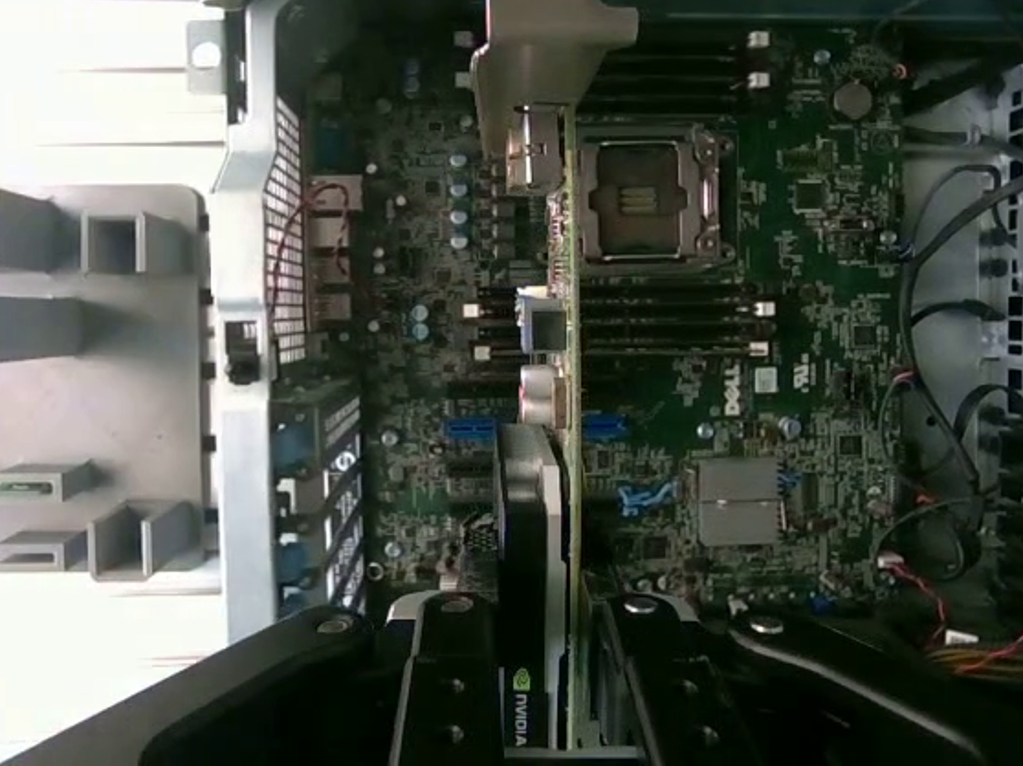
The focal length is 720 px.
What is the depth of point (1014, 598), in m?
0.331
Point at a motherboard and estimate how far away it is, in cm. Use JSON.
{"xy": [726, 215], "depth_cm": 37.6}
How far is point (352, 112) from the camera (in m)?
0.368
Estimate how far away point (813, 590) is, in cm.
38.4
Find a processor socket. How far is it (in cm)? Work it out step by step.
Position in the image: (648, 206)
Opposite edges: (646, 138), (655, 262)
Size in the image = √((655 − 646)² + (262 − 138)²) = 124 px
True size ≈ 6.4 cm
Distance from the camera = focal length × true size / size in the image = 720 × 6.4 / 124 = 37.2 cm
